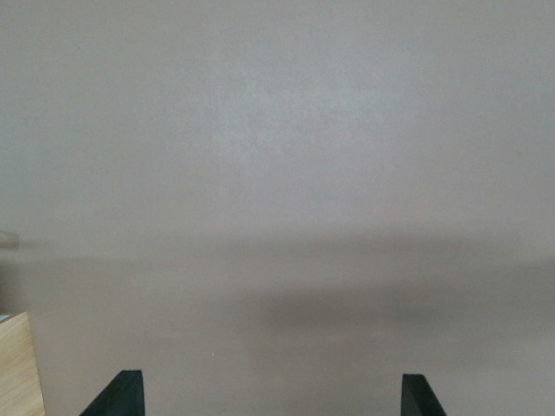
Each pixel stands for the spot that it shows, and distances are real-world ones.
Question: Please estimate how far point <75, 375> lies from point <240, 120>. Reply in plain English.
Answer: Measured in 3D, the distance from point <75, 375> to point <240, 120> is 40.4 cm.

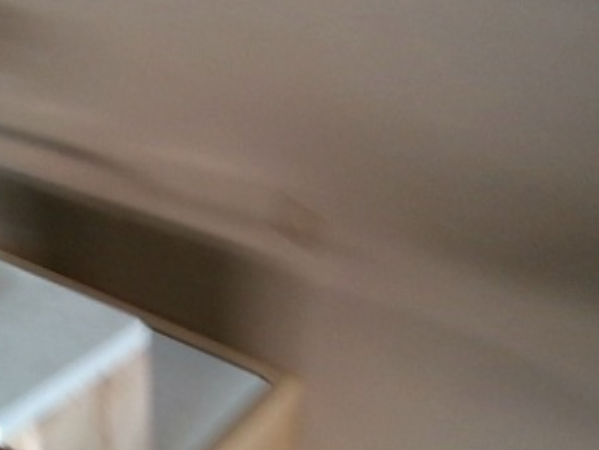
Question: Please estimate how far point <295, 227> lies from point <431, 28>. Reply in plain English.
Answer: Measured in 3D, the distance from point <295, 227> to point <431, 28> is 12.1 cm.

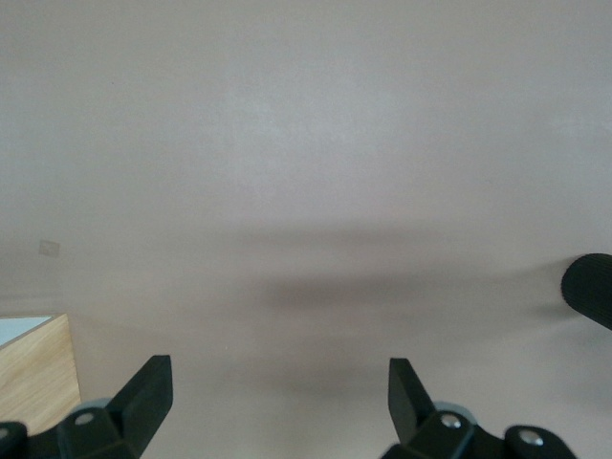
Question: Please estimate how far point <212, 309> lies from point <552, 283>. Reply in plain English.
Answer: Measured in 3D, the distance from point <212, 309> to point <552, 283> is 51.1 cm.

